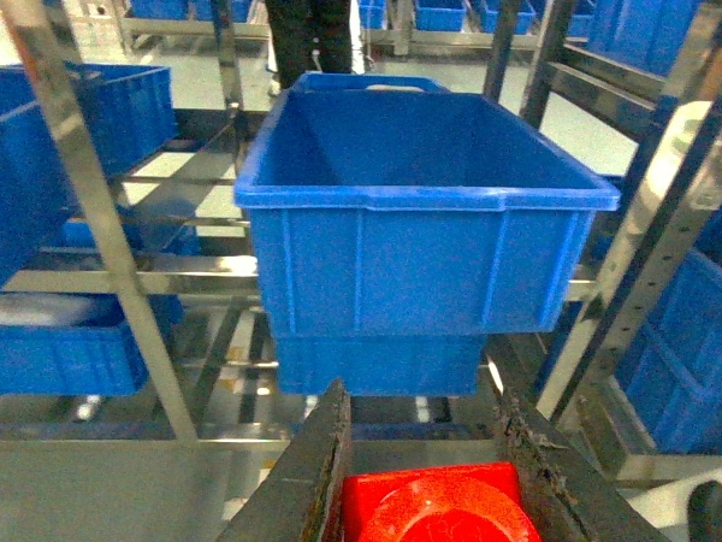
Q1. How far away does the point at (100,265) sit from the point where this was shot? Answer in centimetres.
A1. approx. 63.9 centimetres

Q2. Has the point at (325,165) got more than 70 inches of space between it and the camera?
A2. no

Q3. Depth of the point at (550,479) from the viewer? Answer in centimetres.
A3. approx. 6.9 centimetres

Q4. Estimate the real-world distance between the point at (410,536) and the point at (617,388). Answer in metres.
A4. approx. 1.013 metres

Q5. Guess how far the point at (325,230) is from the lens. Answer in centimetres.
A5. approx. 43.9 centimetres

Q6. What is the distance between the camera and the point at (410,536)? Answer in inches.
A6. approx. 2.6 inches

